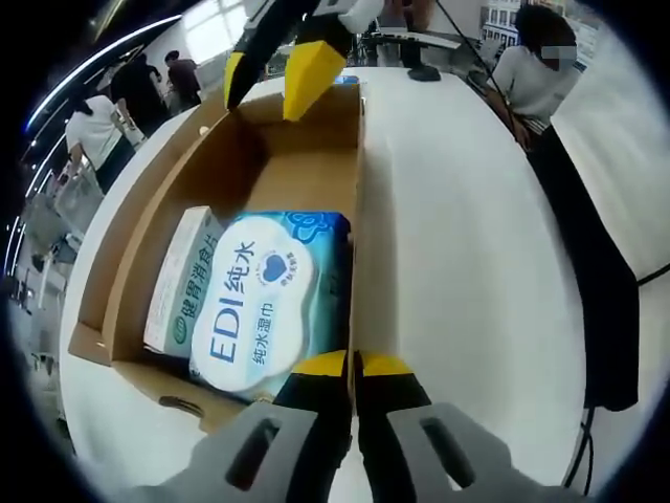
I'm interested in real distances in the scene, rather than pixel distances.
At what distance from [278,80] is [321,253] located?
679 mm

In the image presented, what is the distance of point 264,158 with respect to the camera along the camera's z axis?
0.27 m

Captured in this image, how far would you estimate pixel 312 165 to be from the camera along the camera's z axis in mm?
247

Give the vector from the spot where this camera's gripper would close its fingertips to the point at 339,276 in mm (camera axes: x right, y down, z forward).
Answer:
(-3, -38, 12)

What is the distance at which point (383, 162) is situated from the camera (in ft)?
0.81

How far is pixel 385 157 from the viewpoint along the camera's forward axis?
0.25 m

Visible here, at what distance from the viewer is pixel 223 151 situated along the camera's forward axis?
192 millimetres

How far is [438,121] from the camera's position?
29.5cm

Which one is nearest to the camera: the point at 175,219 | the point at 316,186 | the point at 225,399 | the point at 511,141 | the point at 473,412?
the point at 225,399

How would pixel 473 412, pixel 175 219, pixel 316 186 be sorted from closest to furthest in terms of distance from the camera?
pixel 473 412 → pixel 175 219 → pixel 316 186

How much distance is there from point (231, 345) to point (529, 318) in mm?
232

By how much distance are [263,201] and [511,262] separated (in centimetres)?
26.6

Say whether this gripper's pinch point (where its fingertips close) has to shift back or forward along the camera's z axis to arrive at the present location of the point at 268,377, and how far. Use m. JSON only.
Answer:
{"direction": "back", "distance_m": 0.030}

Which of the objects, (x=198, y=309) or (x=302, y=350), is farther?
(x=198, y=309)

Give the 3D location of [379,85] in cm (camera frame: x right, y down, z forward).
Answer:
(7.0, -38.1, 38.6)

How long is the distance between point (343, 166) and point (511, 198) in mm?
209

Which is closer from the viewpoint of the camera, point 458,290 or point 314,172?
point 458,290

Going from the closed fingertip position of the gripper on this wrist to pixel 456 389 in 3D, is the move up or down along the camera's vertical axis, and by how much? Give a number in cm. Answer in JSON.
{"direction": "down", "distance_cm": 5.0}

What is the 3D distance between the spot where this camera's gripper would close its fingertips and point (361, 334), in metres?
0.04

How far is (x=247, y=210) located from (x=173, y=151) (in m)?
0.19

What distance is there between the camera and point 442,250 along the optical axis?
18.5 centimetres

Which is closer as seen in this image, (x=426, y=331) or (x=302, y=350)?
(x=302, y=350)

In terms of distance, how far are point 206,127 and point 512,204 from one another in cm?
40.6

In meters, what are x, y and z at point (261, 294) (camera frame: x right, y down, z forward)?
(-0.047, 0.022, 0.113)

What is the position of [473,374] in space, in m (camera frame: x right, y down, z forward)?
(0.097, 0.092, 0.133)

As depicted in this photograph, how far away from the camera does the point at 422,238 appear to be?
19.3cm

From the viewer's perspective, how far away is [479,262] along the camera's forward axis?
17.6 cm
